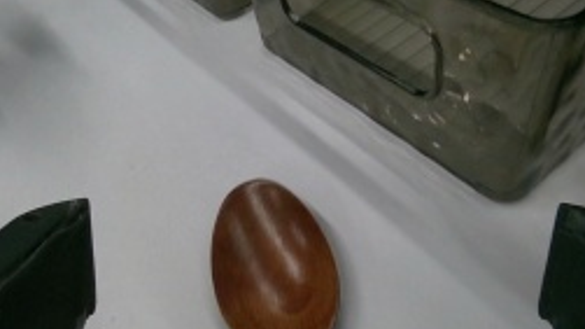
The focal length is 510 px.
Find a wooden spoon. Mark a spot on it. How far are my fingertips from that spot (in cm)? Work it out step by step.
Where the fingertips would meet: at (305, 211), depth ~ 11.2 cm
Wooden spoon: at (273, 271), depth ~ 15.9 cm
Ahead = object depth - fingertip depth = 15.9 - 11.2 = 4.7 cm
Right of the fingertips ~ -0.6 cm
Down from the fingertips ~ 2.2 cm
Straight-line distance = sqrt(ahead**2 + right**2 + down**2) = sqrt(4.7**2 + (-0.6)**2 + 2.2**2) = 5.2 cm
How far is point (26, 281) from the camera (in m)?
0.066
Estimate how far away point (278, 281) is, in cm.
15.7
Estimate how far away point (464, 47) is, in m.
0.145
